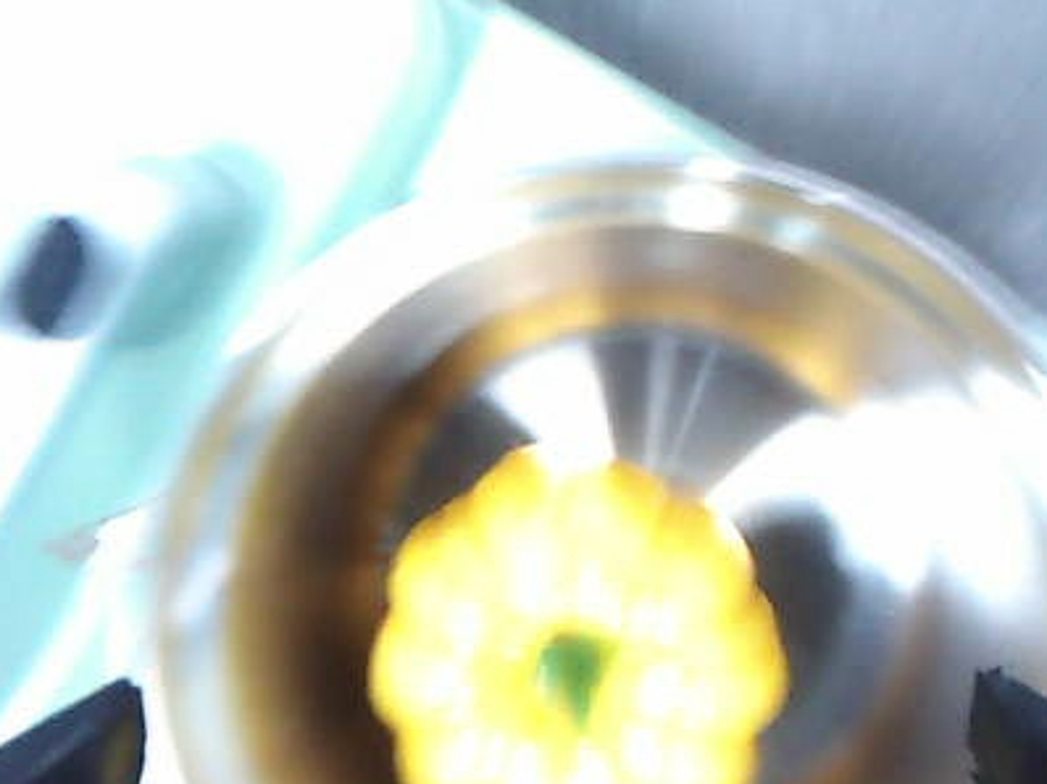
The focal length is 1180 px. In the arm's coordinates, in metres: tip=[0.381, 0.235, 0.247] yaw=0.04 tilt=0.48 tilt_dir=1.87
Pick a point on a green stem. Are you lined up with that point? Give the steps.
Green stem: pixel (577, 664)
Where the gripper would land: (628, 636)
Error right in the image ≈ -0.010 m
Error up in the image ≈ -0.006 m
Image right, in the arm's axes = (cos(yaw), sin(yaw)) = (cos(0.04), sin(0.04)) = (0.999, 0.040)
Image up, in the arm's axes = (-sin(yaw), cos(yaw)) = (-0.040, 0.999)
Move = error right × image right + error up × image up = -0.010 × (0.999, 0.040) + (-0.006) × (-0.040, 0.999) = (-0.010, -0.006) m
Target = tip + move = (0.381, 0.235) + (-0.010, -0.006) = (0.371, 0.229) m
Length of the move = √((-0.010)² + (-0.006)²) = 0.012 m
Lined up (within 0.02 m)? 0.012 < 0.02, so yes
